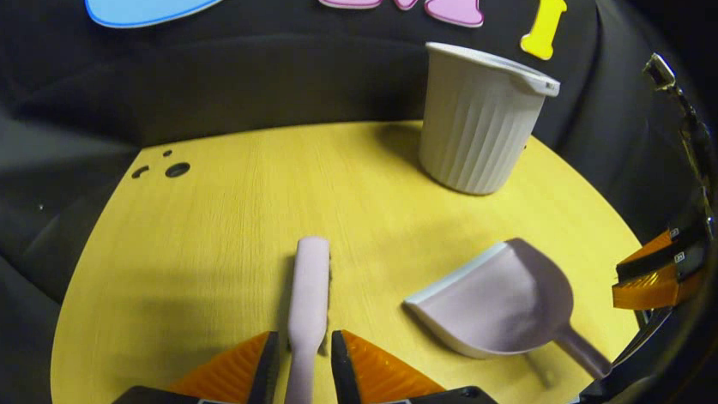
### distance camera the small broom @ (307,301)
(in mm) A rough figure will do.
174 millimetres

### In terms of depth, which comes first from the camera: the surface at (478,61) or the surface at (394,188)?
the surface at (478,61)

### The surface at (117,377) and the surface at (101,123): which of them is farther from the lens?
the surface at (101,123)

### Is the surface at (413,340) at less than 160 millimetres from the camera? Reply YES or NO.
NO

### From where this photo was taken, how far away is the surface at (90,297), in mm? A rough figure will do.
183 millimetres

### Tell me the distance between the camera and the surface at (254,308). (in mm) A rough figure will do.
230 millimetres

